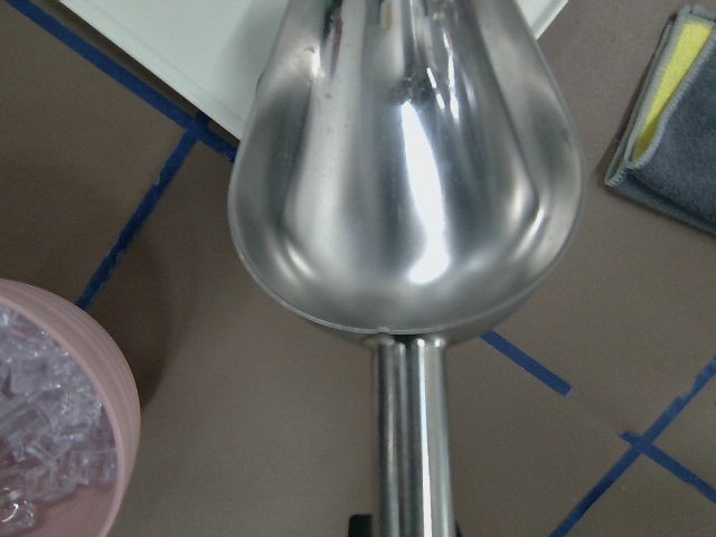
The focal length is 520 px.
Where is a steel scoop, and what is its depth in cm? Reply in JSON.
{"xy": [406, 190], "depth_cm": 14.2}
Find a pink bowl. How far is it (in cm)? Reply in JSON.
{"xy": [87, 515], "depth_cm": 31.9}
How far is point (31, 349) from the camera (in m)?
0.296
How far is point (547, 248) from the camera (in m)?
0.139
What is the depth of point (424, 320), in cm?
13.6
